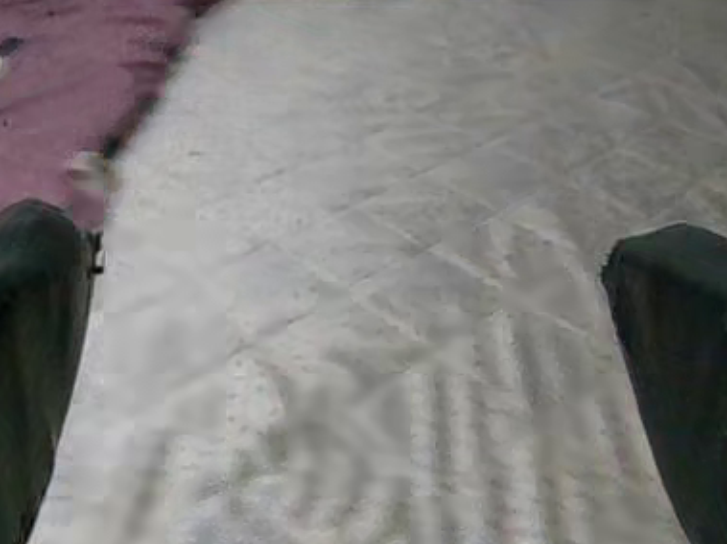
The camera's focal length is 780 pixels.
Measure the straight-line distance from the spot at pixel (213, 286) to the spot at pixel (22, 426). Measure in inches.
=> 23.1
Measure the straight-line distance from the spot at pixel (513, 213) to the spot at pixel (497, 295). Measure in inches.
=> 4.8
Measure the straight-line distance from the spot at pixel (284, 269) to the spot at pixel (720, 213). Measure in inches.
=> 16.0
